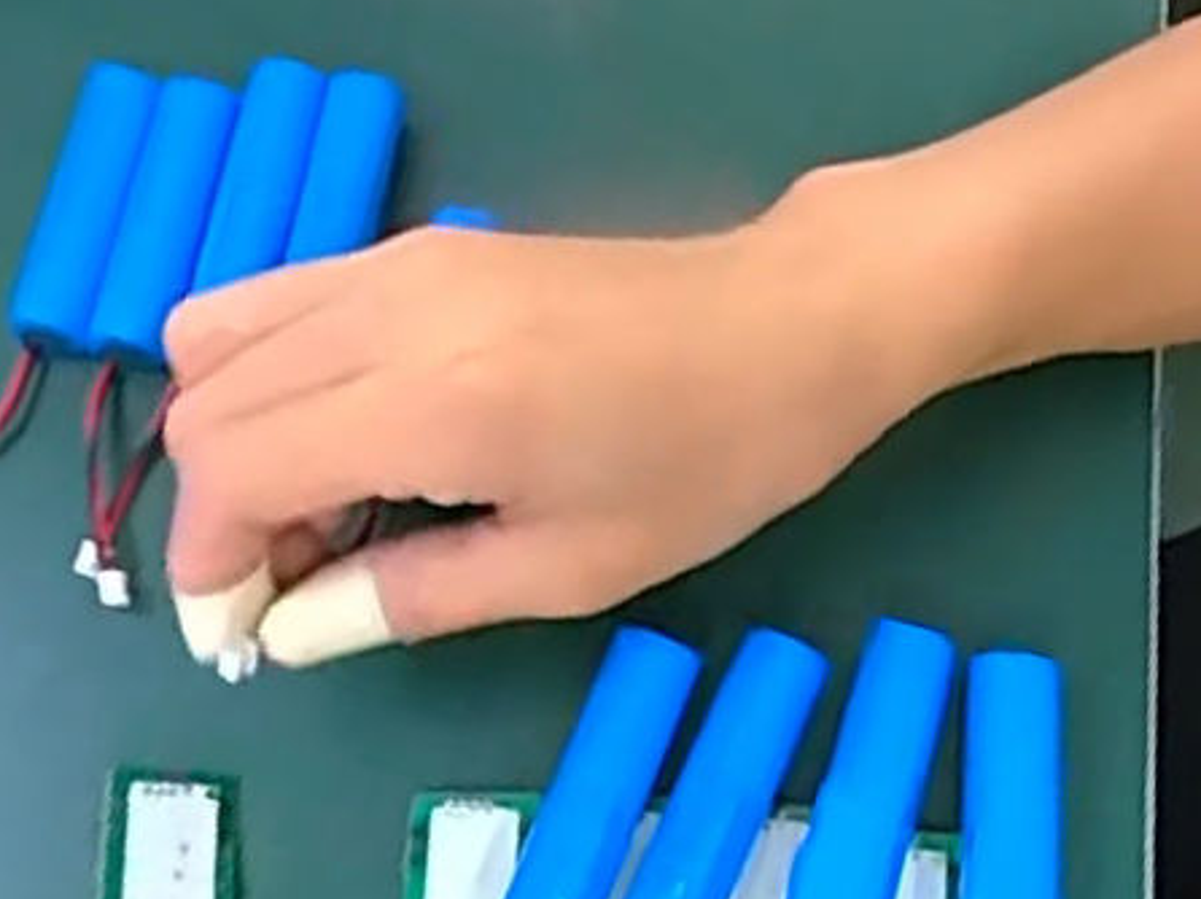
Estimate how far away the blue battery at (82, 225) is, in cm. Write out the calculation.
Edges: (124, 64), (39, 350)
True size ~ 6.9 cm
Size in the image = sqrt((124 - 39)**2 + (350 - 64)**2) = 298 px
Focal length ~ 1670 px
Distance = focal length * true size / size in the image = 1670 * 6.9 / 298 = 38.7 cm
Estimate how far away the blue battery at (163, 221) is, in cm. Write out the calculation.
Edges: (204, 78), (120, 359)
True size ~ 6.8 cm
Size in the image = sqrt((204 - 120)**2 + (359 - 78)**2) = 293 px
Distance = focal length * true size / size in the image = 1670 * 6.8 / 293 = 38.8 cm
